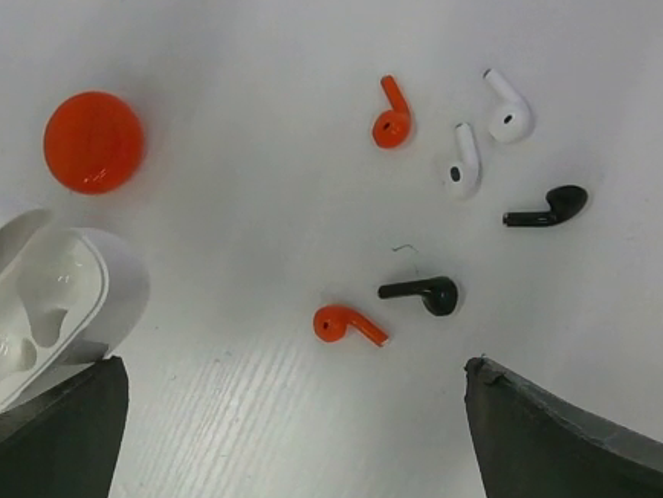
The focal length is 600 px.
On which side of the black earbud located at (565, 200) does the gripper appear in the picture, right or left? Left.
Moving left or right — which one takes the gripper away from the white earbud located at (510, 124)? Left.
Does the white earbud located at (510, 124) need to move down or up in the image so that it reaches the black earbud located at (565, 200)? Down.
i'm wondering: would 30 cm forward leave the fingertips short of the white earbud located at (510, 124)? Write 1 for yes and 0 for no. 0
